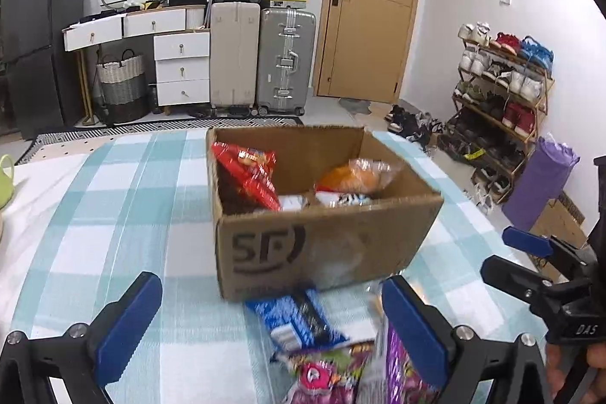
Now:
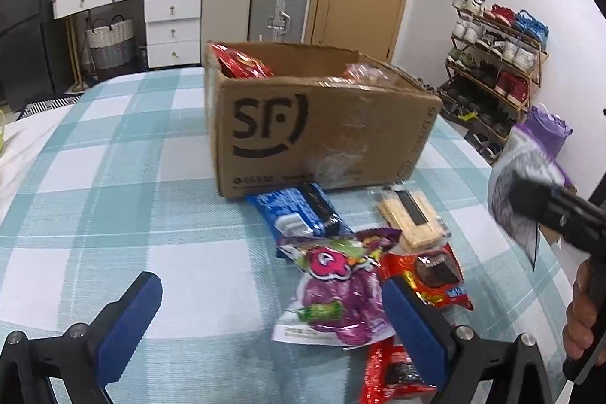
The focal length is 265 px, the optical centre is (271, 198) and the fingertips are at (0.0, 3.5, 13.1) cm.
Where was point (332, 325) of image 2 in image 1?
out of view
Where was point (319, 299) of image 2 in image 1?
out of view
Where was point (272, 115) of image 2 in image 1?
[269, 243]
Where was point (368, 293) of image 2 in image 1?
out of view
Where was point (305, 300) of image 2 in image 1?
out of view
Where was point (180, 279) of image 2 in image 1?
[187, 375]
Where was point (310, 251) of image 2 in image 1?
[299, 364]
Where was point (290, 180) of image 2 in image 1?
[288, 287]
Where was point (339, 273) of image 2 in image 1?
[322, 388]
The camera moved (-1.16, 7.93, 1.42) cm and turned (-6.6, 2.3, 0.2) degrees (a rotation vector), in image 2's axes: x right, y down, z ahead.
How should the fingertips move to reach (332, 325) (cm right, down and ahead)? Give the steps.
Same point in image 1: out of view, so can't triangulate
Depth ≈ 15.1 cm
Right of the camera ≈ 3.9 cm
Down from the camera ≈ 8.0 cm
From the fingertips = (right, down, depth) − fingertips = (3.9, 8.0, 15.1) − (0.0, 3.5, 13.1) = (3.9, 4.5, 2.0) cm
If I closed now, would that point be between the fingertips? no
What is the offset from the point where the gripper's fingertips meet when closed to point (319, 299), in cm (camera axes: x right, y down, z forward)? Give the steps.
Same point in image 1: out of view, so can't triangulate
Depth ≈ 16.3 cm
Right of the camera ≈ 3.2 cm
Down from the camera ≈ 6.6 cm
From the fingertips = (right, down, depth) − fingertips = (3.2, 6.6, 16.3) − (0.0, 3.5, 13.1) = (3.2, 3.1, 3.2) cm
If I closed now, would that point be between the fingertips? no
